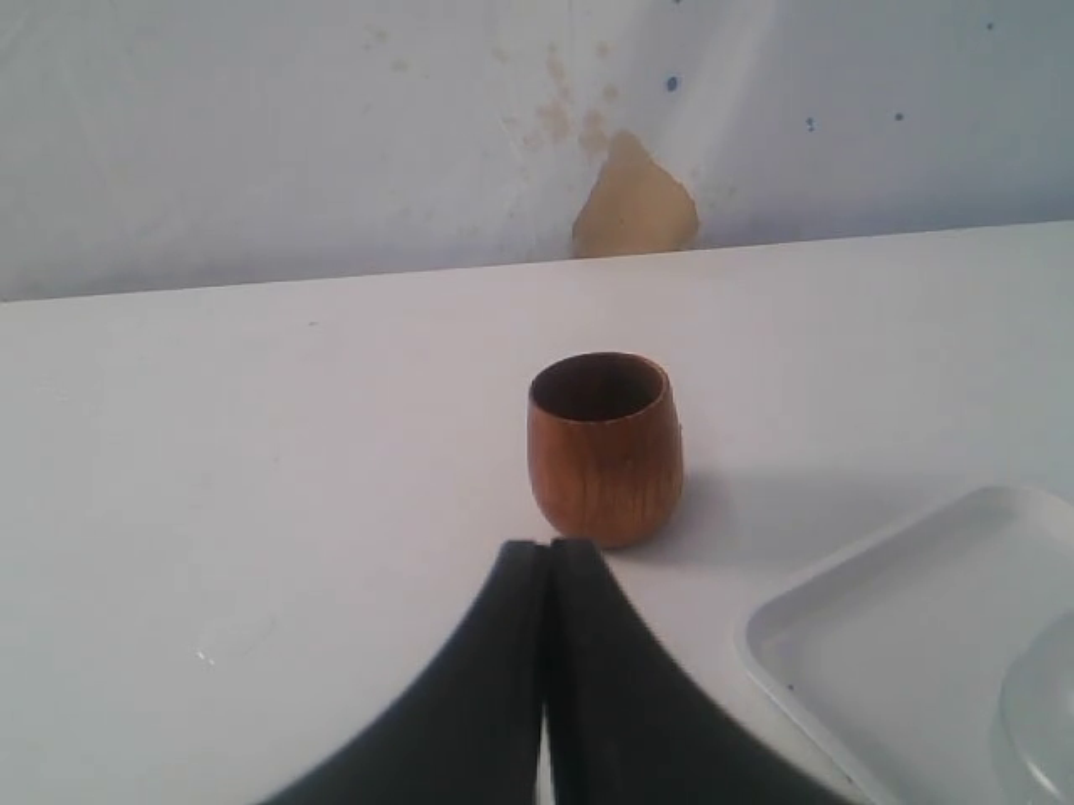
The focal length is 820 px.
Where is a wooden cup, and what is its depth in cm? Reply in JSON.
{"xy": [606, 443], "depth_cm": 36.0}
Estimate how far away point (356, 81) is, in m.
0.739
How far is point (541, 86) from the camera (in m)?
0.726
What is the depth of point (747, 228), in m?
0.770
